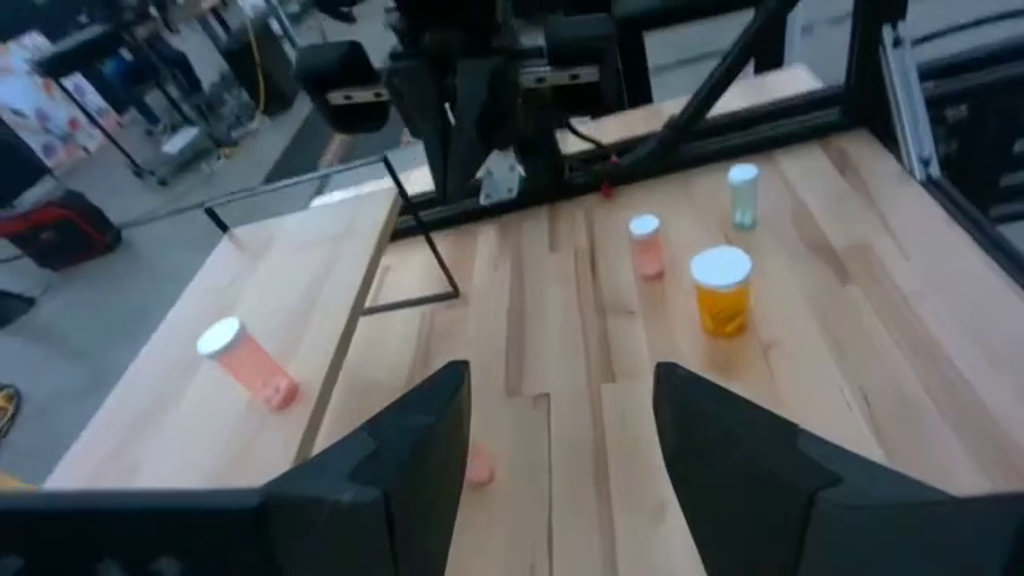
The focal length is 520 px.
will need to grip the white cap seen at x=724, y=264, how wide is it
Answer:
44 mm
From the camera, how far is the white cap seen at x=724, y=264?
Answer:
399 mm
